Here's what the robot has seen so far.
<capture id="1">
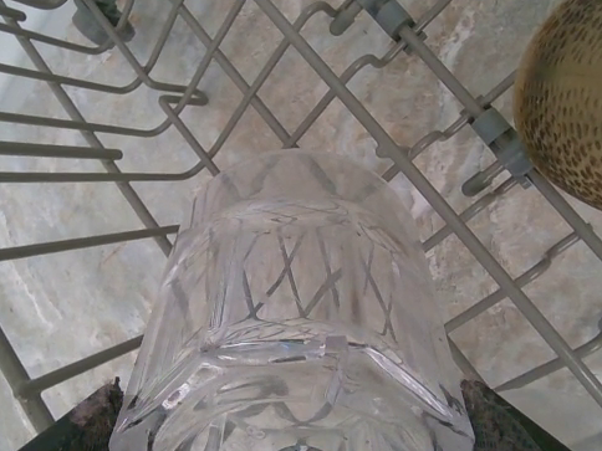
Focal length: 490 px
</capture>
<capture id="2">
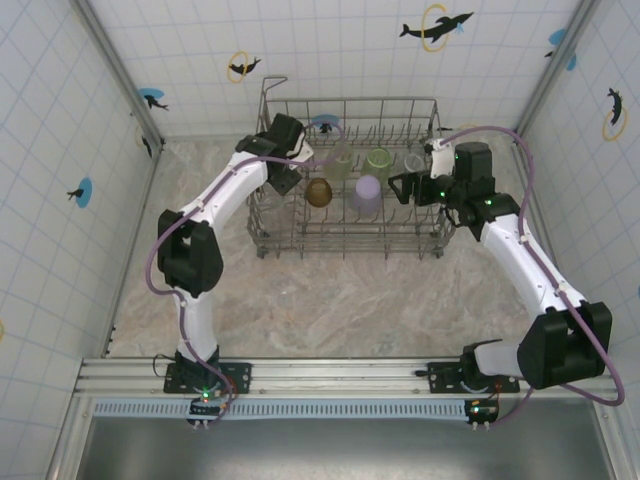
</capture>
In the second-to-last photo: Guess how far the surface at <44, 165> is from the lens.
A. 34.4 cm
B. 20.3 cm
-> A. 34.4 cm
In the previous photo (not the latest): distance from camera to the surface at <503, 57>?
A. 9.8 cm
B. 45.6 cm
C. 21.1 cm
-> C. 21.1 cm
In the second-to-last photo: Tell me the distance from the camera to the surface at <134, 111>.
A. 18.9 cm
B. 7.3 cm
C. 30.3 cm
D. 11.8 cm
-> C. 30.3 cm
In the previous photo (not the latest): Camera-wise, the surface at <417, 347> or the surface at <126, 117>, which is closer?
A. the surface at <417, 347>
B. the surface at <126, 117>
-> A. the surface at <417, 347>
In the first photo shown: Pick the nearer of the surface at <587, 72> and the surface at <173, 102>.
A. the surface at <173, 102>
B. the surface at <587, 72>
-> B. the surface at <587, 72>
